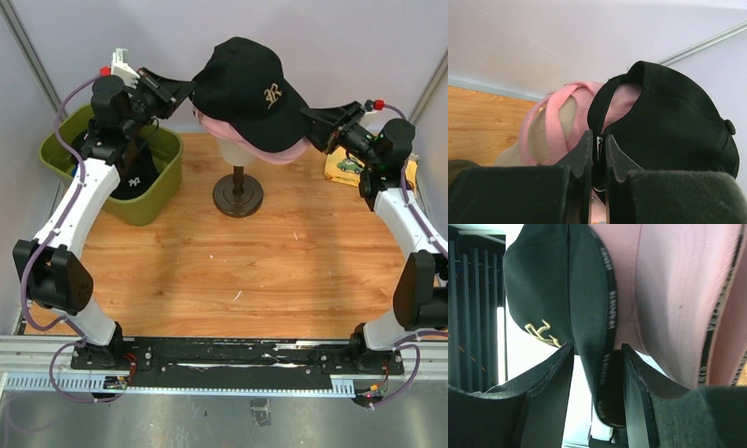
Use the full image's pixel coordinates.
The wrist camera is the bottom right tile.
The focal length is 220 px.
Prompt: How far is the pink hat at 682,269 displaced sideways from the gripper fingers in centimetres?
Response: 4.2 centimetres to the right

